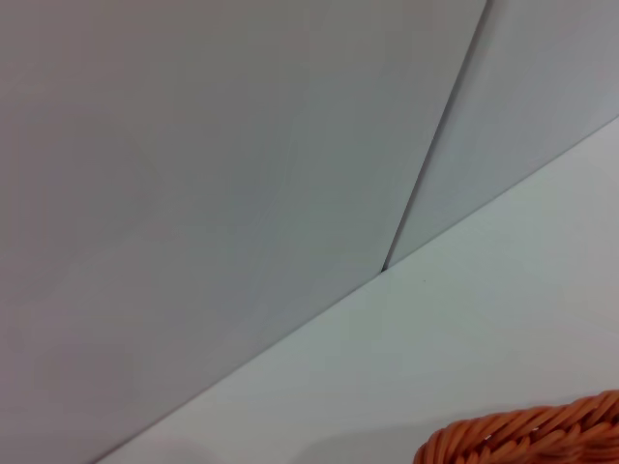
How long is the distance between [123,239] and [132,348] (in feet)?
0.211

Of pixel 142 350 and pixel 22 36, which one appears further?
pixel 142 350

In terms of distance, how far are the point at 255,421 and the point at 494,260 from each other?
19.0 centimetres

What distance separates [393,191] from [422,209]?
0.049m

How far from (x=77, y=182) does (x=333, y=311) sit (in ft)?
0.675

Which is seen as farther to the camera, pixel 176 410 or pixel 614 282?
pixel 614 282

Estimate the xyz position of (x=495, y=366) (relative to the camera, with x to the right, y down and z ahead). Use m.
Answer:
(0.107, 0.074, 0.329)

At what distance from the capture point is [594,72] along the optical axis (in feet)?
1.312

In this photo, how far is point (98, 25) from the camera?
143 millimetres

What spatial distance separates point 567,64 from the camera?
1.171 ft

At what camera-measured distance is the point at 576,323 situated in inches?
14.05

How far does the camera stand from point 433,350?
0.333 meters

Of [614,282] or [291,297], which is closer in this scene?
[291,297]

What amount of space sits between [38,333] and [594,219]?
1.227ft

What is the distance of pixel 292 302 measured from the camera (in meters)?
0.313

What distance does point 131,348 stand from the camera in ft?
0.785

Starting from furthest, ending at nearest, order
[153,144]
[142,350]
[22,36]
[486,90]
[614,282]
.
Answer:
1. [614,282]
2. [486,90]
3. [142,350]
4. [153,144]
5. [22,36]

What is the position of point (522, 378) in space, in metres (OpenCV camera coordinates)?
(0.120, 0.079, 0.326)

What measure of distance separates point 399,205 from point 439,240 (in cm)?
8.4

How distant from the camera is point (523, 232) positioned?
1.332 feet

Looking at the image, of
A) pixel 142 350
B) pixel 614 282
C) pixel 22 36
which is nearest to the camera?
pixel 22 36

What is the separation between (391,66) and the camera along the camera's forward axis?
23.4cm

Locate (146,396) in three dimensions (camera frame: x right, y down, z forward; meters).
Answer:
(-0.072, 0.075, 0.273)
